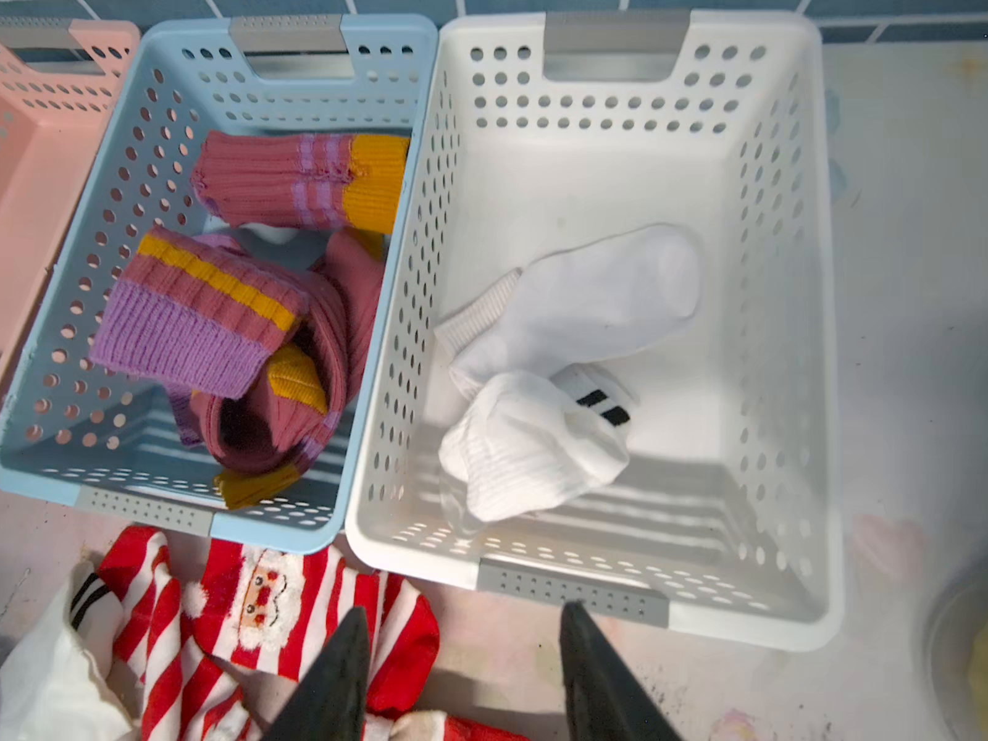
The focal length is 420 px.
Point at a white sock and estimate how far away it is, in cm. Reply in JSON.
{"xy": [606, 297], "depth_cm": 28.3}
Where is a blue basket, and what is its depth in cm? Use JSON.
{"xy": [87, 449], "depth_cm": 27.5}
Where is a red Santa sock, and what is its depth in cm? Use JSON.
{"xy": [269, 603], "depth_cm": 27.1}
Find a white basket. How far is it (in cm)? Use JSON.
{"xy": [705, 546], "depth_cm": 24.9}
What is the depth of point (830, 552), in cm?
17.0
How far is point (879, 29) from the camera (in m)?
0.303
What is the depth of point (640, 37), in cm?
24.3
